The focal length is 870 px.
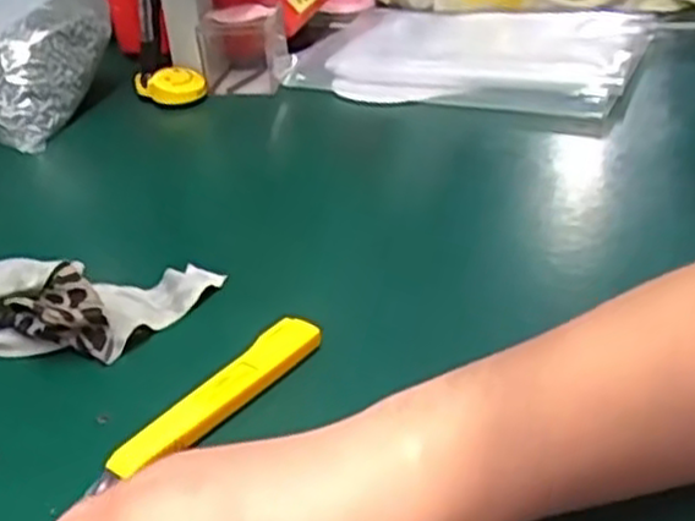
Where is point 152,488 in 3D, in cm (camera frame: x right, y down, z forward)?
(-5.3, 6.2, 23.1)

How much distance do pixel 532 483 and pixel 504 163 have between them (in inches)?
13.79

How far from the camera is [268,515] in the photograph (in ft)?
0.729

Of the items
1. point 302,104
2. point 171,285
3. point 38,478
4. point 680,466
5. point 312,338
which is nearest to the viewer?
point 680,466

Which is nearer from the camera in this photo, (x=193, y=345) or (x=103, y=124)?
(x=193, y=345)

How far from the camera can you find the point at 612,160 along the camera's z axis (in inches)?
21.00

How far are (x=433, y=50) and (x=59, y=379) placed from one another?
406 millimetres

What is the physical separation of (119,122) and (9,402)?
0.357 metres

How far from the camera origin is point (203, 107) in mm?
681

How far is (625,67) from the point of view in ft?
2.035

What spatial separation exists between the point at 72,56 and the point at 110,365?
1.109ft

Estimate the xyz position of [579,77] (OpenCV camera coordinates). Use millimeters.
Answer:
(160, -126, 615)

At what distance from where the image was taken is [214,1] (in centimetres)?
71.9

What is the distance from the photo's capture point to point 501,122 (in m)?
0.606

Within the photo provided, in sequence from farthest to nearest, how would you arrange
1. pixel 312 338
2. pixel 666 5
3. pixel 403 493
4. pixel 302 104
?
pixel 666 5 > pixel 302 104 > pixel 312 338 > pixel 403 493

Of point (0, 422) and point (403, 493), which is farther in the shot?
point (0, 422)

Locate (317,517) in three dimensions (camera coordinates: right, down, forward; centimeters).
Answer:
(-0.8, 6.7, 22.4)

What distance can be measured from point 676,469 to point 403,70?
0.442 m

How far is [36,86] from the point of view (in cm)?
63.6

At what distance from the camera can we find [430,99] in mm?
655

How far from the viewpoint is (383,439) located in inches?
9.65

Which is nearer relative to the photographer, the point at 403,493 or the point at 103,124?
the point at 403,493

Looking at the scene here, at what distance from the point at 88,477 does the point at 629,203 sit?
0.331 metres
